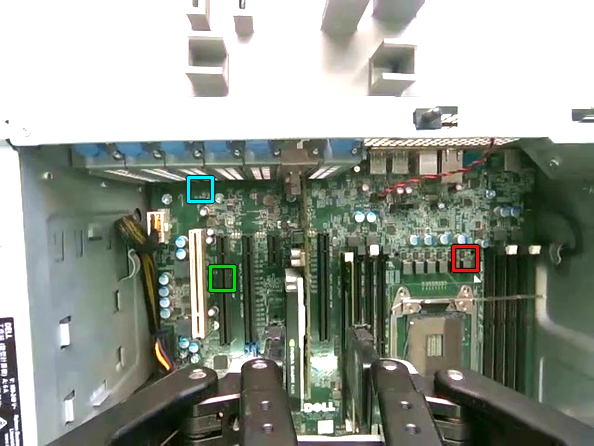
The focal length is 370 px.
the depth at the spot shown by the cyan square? 29.5 cm
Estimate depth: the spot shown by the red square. 30.9 cm
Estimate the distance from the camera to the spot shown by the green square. 29.5 cm
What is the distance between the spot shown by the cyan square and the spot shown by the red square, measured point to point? 22.8 cm
